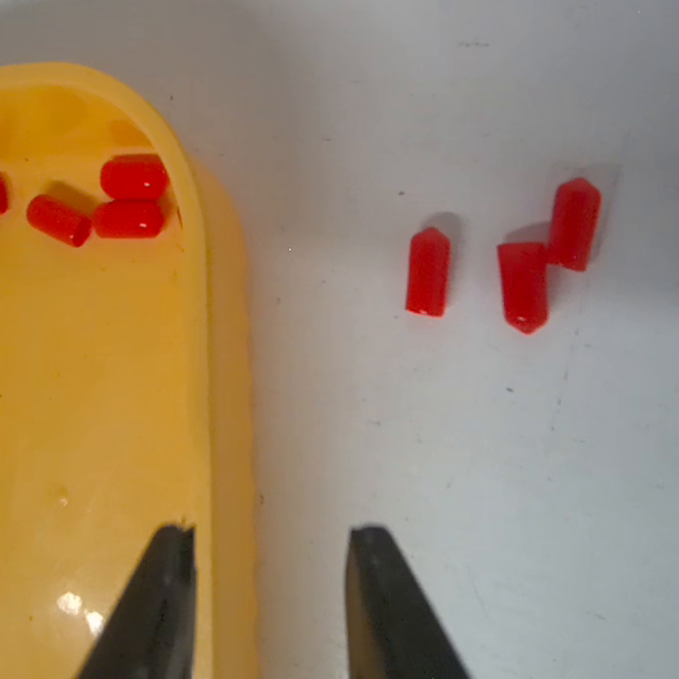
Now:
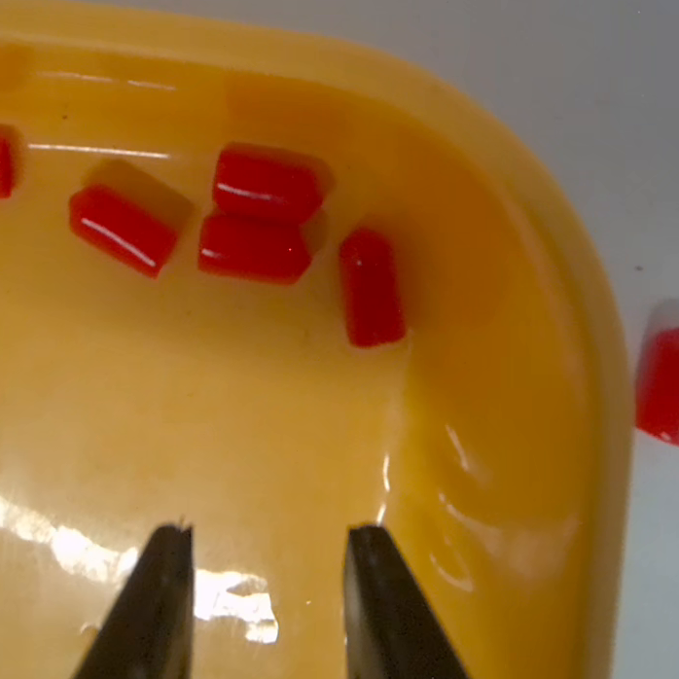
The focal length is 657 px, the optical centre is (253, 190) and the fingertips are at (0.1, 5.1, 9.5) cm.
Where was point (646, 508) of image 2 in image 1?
[437, 381]
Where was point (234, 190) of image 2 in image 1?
[117, 184]
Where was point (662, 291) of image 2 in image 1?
[430, 207]
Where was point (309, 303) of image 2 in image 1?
[170, 248]
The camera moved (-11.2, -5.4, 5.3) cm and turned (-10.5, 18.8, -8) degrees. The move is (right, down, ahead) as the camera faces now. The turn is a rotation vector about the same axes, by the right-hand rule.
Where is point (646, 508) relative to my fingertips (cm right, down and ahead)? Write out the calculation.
Match in image 1: (437, 381)
Lens distortion: small
Corrected for the turn = (437, 381) rotated by (10.5, -18.8, 8) degrees = (196, 259)
Shift in x = 196 - 646 = -450 px
Pixels from centre = 196 - 253 = -57 px
Depth = (focal length × move right - pixels from centre × move ahead) / shift = (657 × (-11.2) - (-57) × 5.3) / (-450) = (-7358.4 - (-302.1)) / (-450) = -7056.3 / (-450) = 15.7 cm
Right of the camera ≈ 9.4 cm
Down from the camera ≈ 7.1 cm
From the fingertips = (right, down, depth) - fingertips = (9.4, 7.1, 15.7) - (0.1, 5.1, 9.5) = (9.3, 2.0, 6.2) cm
Would closing now pinch that exact spot? no
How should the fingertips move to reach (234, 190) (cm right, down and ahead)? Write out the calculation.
Match in image 1: (117, 184)
Lens distortion: small
Corrected for the turn = (117, 184) rotated by (10.5, -18.8, 8) degrees = (-128, 13)
Shift in x = -128 - 234 = -362 px
Pixels from centre = -128 - 253 = -381 px
Depth = (focal length × move right - pixels from centre × move ahead) / shift = (657 × (-11.2) - (-381) × 5.3) / (-362) = (-7358.4 - (-2019.3)) / (-362) = -5339.1 / (-362) = 14.7 cm
Right of the camera = (x - centre x) × depth / focal length = (234 - 253) × 14.7 / 657 = -0.4 cm
Down from the camera = (y - centre y) × depth / focal length = (190 - 190) × 14.7 / 657 = 0.0 cm
From the fingertips = (right, down, depth) - fingertips = (-0.4, 0.0, 14.7) - (0.1, 5.1, 9.5) = (-0.5, -5.1, 5.2) cm
Would closing now pinch that exact spot? no
